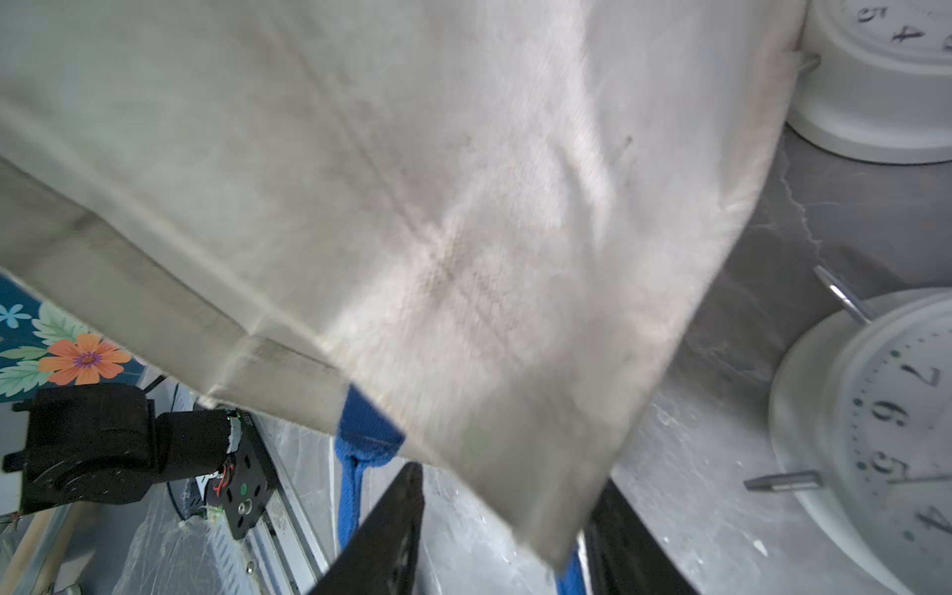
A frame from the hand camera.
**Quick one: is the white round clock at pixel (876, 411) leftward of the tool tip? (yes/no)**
no

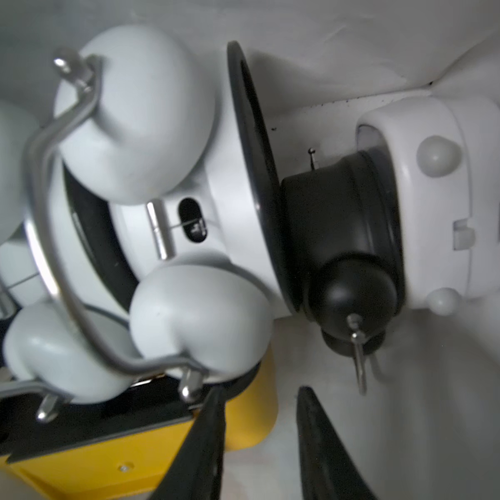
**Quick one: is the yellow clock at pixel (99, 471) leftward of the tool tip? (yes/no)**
yes

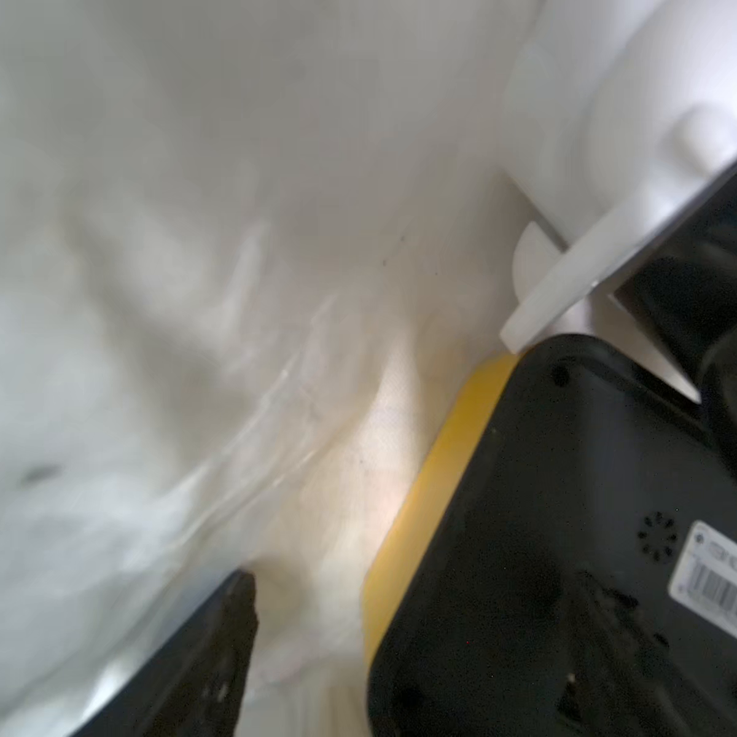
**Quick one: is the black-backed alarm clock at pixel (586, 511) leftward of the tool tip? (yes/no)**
no

